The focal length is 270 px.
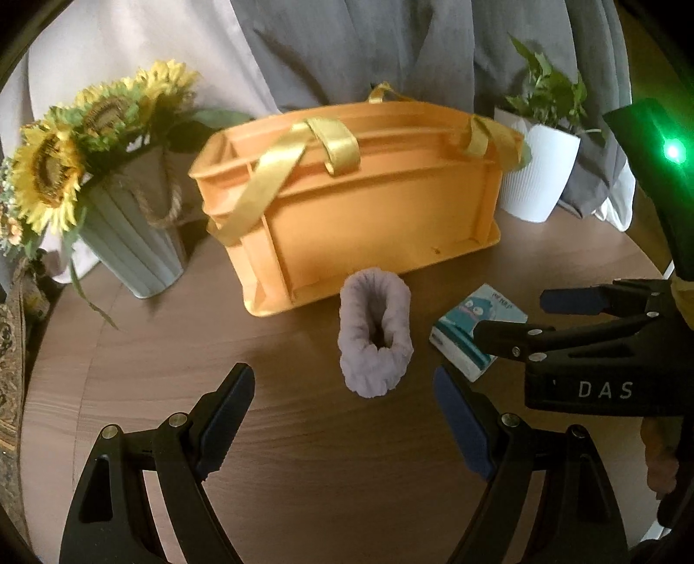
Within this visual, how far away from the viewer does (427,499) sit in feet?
0.405

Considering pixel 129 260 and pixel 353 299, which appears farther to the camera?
pixel 129 260

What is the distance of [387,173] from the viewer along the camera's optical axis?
0.556ft

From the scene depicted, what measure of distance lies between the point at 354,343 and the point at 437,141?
6.00 inches

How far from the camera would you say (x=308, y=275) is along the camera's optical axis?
8.91 inches

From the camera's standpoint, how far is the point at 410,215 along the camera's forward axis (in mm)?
216

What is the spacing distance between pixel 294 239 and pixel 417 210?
0.106 m

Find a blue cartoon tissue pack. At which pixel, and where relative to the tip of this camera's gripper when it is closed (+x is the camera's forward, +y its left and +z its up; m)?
(459, 325), offset (0.048, -0.084, 0.013)

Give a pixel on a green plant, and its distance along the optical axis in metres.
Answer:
(540,174), 0.252 metres

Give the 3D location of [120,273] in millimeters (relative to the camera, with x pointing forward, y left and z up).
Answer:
(225, 256, 24)

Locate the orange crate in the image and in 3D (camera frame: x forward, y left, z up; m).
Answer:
(360, 213), at (0.197, -0.013, 0.062)

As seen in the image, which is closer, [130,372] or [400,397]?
[400,397]

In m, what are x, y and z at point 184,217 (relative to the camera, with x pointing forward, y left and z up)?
(0.373, 0.264, 0.128)

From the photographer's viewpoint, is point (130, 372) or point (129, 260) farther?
point (129, 260)

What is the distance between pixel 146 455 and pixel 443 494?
0.529ft

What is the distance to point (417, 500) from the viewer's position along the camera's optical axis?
0.124m

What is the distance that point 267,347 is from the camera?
21.2 cm

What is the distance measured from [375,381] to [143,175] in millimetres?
269

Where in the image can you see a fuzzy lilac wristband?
[375,337]

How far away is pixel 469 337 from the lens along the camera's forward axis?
17.2 centimetres

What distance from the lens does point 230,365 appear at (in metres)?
0.202
